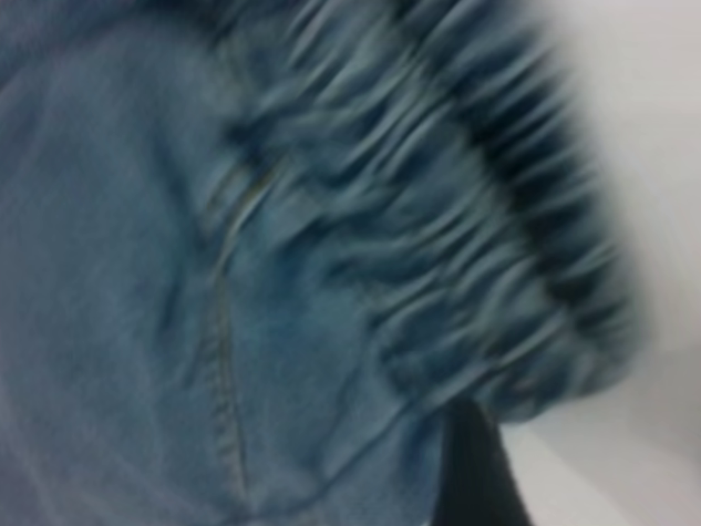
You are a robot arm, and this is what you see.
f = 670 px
Measured from the camera, pixel column 459, row 435 is 10.9 cm away.
The range from the camera to pixel column 460, row 435 is 10.9 cm.
Along the camera's viewing axis, pixel column 461, row 509 is 8.8 cm out.
The camera sees pixel column 488, row 476 at a depth of 9.6 cm.
The distance of pixel column 461, row 509 from pixel column 488, row 476 is about 1.0 cm.
